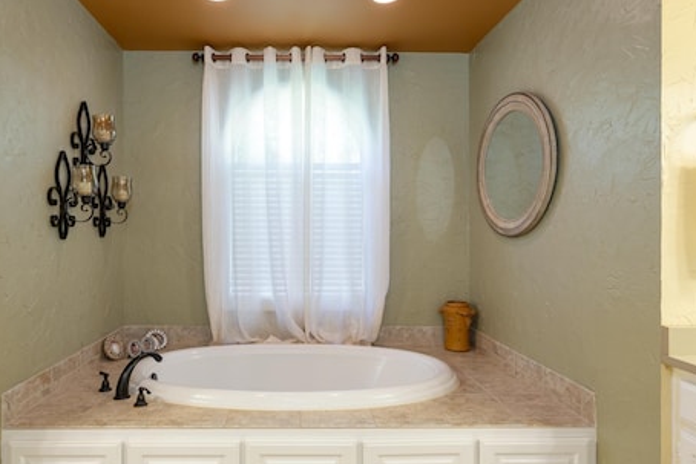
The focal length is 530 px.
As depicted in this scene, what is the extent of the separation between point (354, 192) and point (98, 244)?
148 centimetres

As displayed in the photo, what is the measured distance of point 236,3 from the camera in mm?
2546

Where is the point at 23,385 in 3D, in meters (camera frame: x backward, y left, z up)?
(-1.99, 1.28, -0.60)

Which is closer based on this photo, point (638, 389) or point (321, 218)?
point (638, 389)

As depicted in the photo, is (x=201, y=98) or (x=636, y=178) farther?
(x=201, y=98)

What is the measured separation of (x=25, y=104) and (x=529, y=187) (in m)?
2.20

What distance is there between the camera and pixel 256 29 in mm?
2872

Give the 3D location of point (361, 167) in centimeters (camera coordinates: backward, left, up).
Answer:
(-318, -7, 39)

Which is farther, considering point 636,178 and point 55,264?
point 55,264

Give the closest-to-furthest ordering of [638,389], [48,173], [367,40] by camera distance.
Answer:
[638,389] < [48,173] < [367,40]

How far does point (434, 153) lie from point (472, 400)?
5.25 ft

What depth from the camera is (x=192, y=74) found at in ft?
10.4

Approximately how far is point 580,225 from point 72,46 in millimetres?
2385

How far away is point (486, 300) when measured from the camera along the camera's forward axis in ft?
10.1

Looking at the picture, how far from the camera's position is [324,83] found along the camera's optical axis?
10.3 feet

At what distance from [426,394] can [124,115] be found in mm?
2378

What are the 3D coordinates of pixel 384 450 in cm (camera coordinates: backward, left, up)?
(-199, -13, -82)

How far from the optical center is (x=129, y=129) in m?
3.16

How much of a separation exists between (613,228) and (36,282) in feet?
7.30

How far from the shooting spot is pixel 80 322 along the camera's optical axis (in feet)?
8.27

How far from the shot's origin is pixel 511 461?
2.04 meters

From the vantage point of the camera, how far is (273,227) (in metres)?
3.12

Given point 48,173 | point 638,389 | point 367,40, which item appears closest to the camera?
point 638,389
